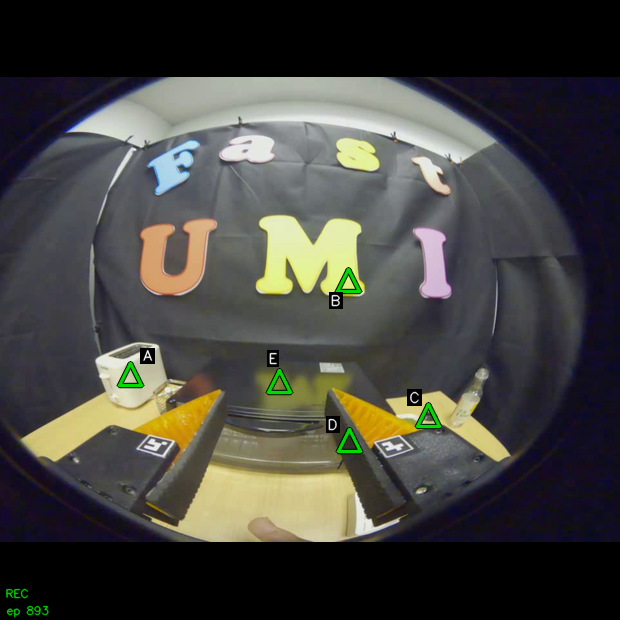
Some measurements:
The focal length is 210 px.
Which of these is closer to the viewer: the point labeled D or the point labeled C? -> The point labeled D
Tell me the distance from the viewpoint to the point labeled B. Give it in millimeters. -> 641 millimeters
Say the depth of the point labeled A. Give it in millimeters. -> 351 millimeters
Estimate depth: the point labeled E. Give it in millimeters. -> 331 millimeters
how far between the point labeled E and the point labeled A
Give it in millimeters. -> 398 millimeters
